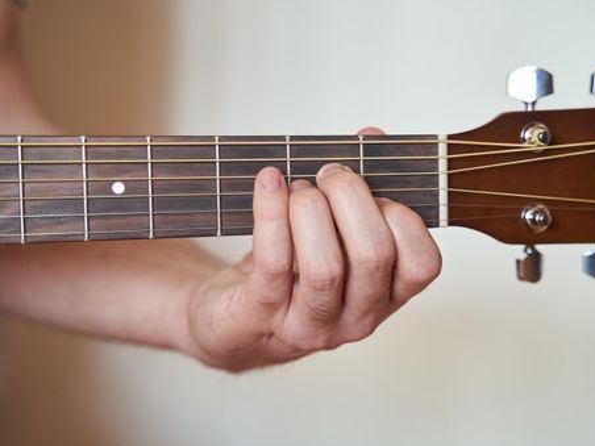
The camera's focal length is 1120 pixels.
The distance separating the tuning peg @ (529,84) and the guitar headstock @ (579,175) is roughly 1.9in.
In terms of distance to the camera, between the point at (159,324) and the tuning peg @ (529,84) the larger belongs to the point at (159,324).
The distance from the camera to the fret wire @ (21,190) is 20.0in.
